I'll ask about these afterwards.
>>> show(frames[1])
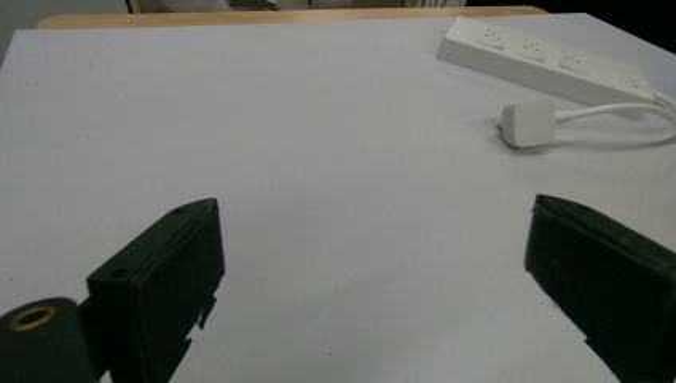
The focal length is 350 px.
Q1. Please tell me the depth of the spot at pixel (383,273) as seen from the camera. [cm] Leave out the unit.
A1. 18.5

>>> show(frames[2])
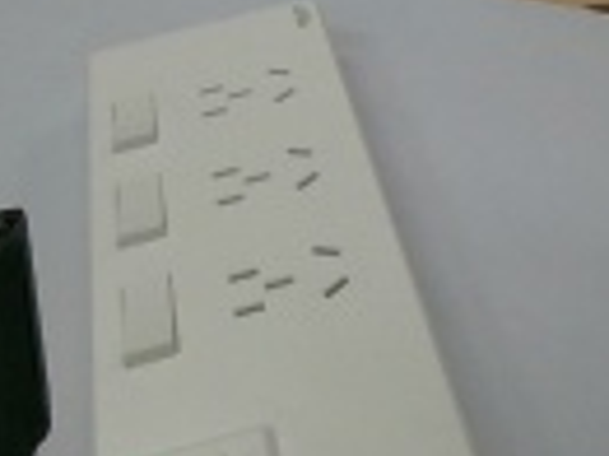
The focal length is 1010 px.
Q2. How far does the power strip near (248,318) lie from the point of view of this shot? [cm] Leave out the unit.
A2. 26.6

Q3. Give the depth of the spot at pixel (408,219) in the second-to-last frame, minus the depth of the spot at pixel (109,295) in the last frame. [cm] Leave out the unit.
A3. -6.9

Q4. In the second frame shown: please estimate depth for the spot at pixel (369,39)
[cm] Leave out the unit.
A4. 38.7

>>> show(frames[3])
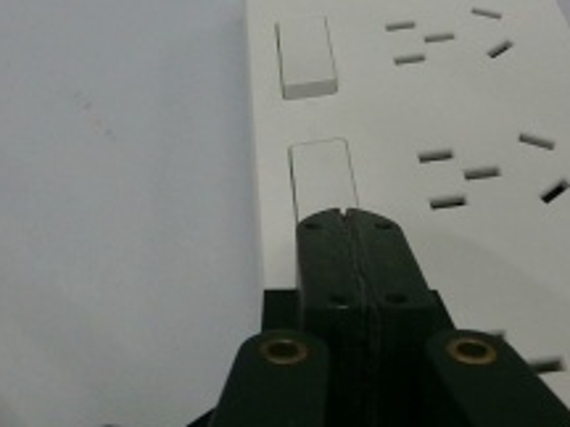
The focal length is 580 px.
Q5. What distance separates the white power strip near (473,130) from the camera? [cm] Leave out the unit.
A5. 13.3

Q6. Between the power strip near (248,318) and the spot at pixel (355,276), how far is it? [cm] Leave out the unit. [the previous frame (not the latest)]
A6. 3.0

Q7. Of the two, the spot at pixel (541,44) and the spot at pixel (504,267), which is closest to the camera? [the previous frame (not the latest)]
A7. spot at pixel (504,267)

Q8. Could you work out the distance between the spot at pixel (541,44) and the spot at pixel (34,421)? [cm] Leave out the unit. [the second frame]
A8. 30.4

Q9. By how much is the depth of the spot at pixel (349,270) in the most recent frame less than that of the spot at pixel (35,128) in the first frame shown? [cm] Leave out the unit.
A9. 14.5

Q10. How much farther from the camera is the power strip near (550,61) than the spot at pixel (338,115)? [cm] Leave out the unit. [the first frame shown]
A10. 7.9

